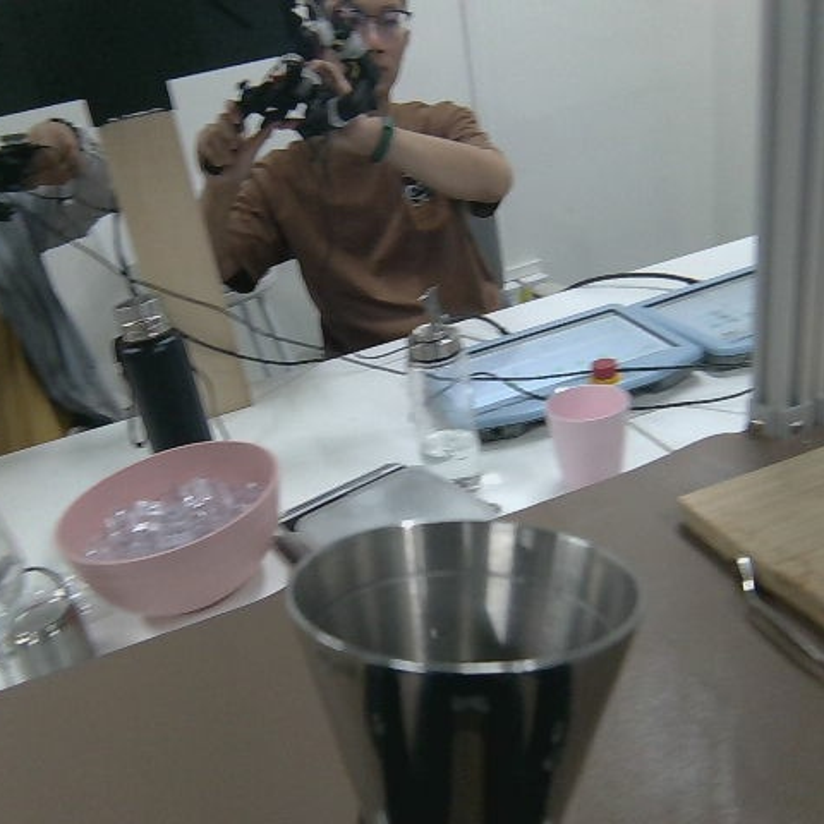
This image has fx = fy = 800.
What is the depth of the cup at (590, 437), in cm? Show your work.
True size ~ 6.4 cm
Opposite edges: (551, 437), (624, 437)
Size in the image = 624 - 551 = 73 px
Depth = focal length * true size / size in the image = 800 * 6.4 / 73 = 70.1 cm
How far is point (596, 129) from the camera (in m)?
2.57
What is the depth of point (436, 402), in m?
0.75
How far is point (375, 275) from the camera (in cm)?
149.8
